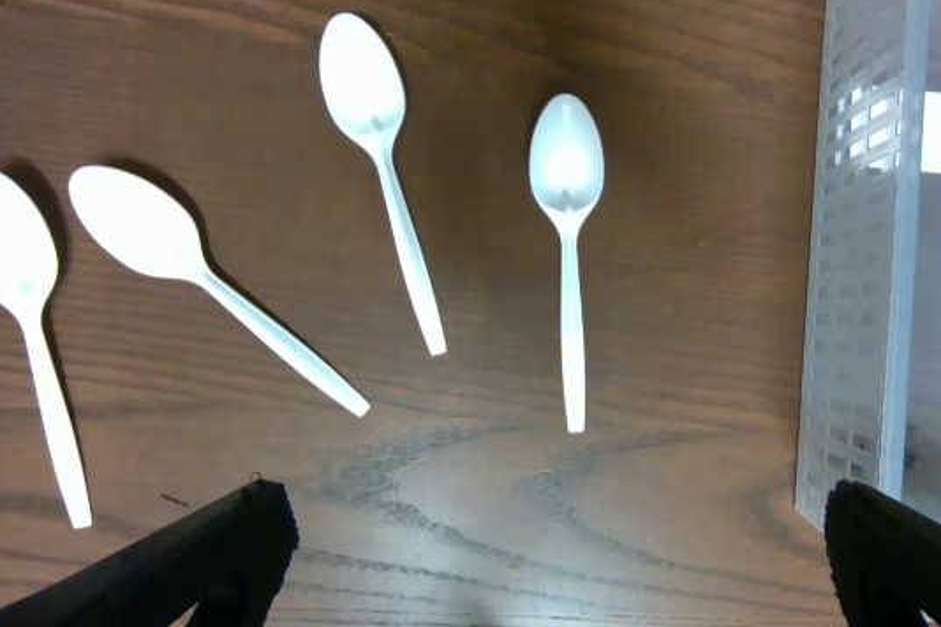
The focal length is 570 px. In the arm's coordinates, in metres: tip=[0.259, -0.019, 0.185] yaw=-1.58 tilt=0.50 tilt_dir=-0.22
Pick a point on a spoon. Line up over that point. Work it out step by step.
Spoon: at (138, 222)
Spot straight below the gripper: (504, 390)
Gap right in the picture ≈ -0.175 m
Gap up in the picture ≈ 0.078 m
Picture right, in the arm's axes = (cos(yaw), sin(yaw)) = (cos(-1.58), sin(-1.58)) = (-0.009, -1.000)
Picture up, in the arm's axes = (-sin(yaw), cos(yaw)) = (1.000, -0.009)
Move = gap right · picture right + gap up · picture up = -0.175 · (-0.009, -1.000) + 0.078 · (1.000, -0.009) = (0.080, 0.174) m
New position = tip + move = (0.259, -0.019) + (0.080, 0.174) = (0.339, 0.155) m
Length of the move = √(0.080² + 0.174²) = 0.192 m
Already lined up (within 0.02 m)? 0.192 ≥ 0.02, so no
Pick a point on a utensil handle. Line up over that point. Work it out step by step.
Utensil handle: at (303, 360)
Spot straight below the gripper: (504, 390)
Gap right in the picture ≈ -0.099 m
Gap up in the picture ≈ 0.014 m
Picture right, in the arm's axes = (cos(yaw), sin(yaw)) = (cos(-1.58), sin(-1.58)) = (-0.009, -1.000)
Picture up, in the arm's axes = (-sin(yaw), cos(yaw)) = (1.000, -0.009)
Move = gap right · picture right + gap up · picture up = -0.099 · (-0.009, -1.000) + 0.014 · (1.000, -0.009) = (0.015, 0.099) m
New position = tip + move = (0.259, -0.019) + (0.015, 0.099) = (0.274, 0.080) m
Length of the move = √(0.015² + 0.099²) = 0.100 m
Already lined up (within 0.02 m)? 0.100 ≥ 0.02, so no
